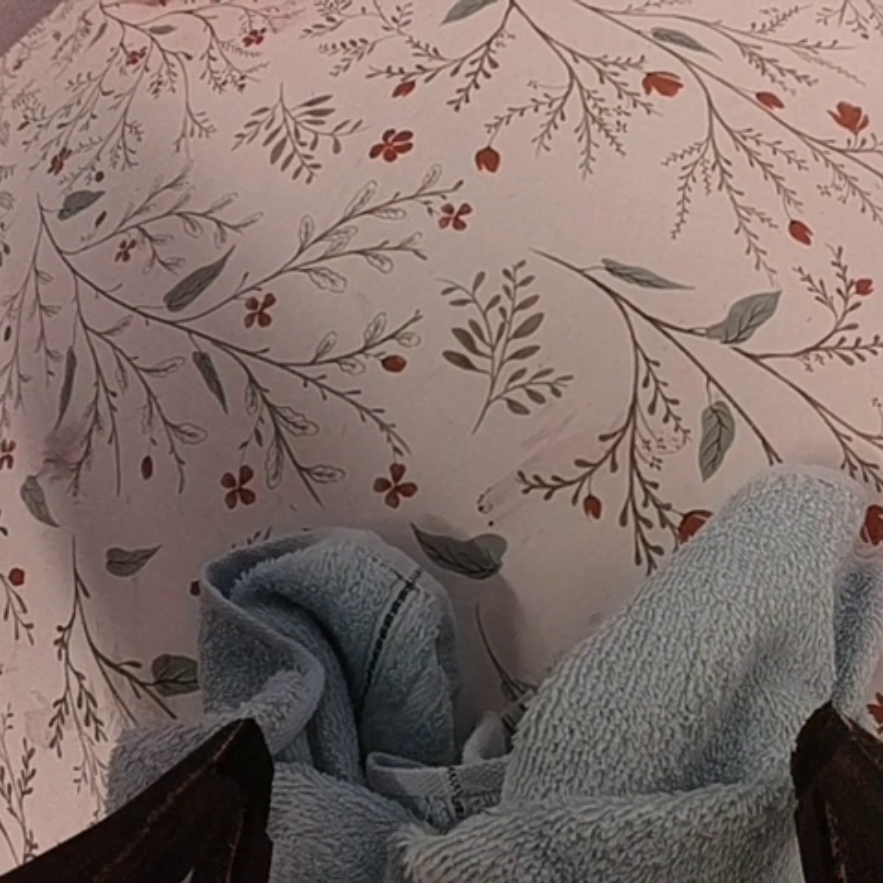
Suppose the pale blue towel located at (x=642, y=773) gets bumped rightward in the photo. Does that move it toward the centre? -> no
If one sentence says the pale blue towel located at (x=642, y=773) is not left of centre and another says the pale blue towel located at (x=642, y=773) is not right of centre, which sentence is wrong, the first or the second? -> the second
